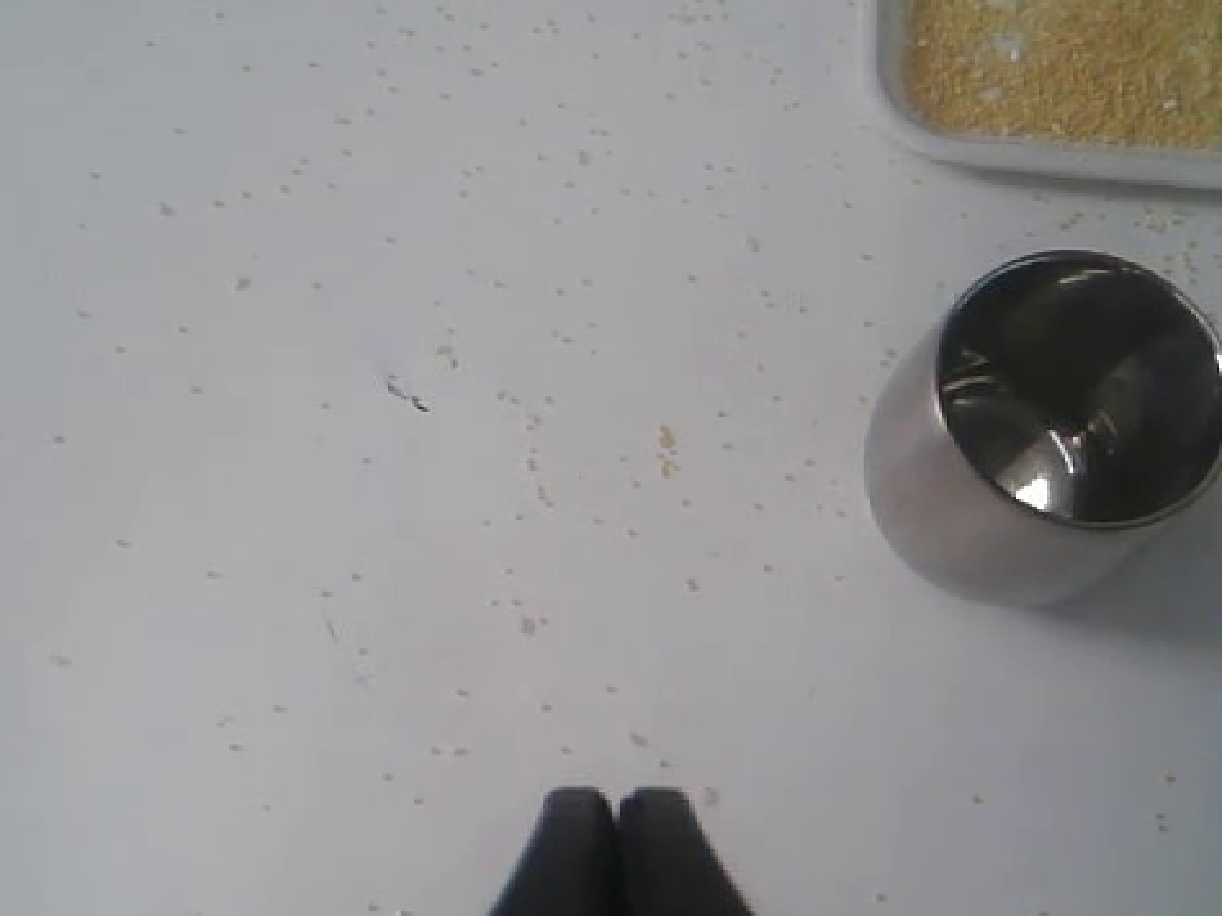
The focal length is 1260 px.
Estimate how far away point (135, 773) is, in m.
0.32
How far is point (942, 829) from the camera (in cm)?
31.8
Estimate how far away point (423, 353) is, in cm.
35.4
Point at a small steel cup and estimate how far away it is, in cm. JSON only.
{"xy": [1058, 415], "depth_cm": 33.3}
